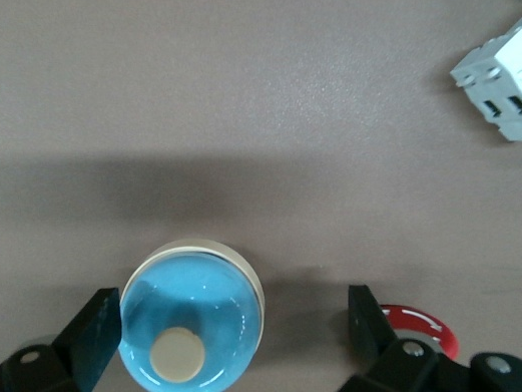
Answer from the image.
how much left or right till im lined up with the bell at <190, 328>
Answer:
Left 15 millimetres
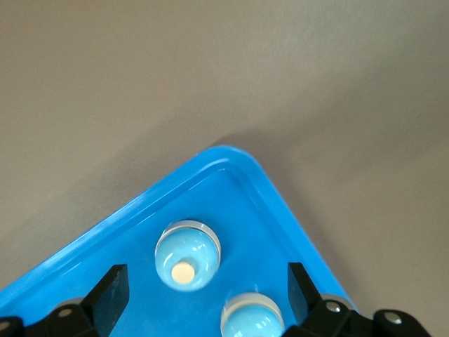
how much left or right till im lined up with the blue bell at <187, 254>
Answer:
Left 22 millimetres
